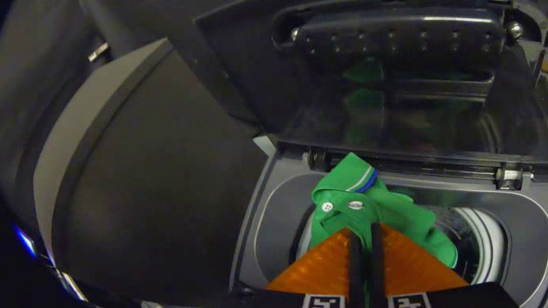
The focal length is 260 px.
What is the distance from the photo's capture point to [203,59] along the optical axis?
3.033ft

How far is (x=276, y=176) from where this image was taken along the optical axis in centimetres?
30.2

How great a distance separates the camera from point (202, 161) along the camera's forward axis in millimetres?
301

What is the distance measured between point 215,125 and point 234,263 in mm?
187

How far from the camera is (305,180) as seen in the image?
284 millimetres

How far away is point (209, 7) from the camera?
676mm

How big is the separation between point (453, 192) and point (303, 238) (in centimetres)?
19.1

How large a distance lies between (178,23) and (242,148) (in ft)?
2.400

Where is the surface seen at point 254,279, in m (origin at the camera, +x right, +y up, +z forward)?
(-0.036, -0.164, 0.269)

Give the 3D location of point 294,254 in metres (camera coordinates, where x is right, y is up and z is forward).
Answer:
(0.015, -0.146, 0.310)

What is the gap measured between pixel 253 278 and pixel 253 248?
4.2cm

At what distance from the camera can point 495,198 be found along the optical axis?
183mm

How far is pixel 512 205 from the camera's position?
17.5 cm

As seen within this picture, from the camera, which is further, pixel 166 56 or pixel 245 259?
pixel 245 259

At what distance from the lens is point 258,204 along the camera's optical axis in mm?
296
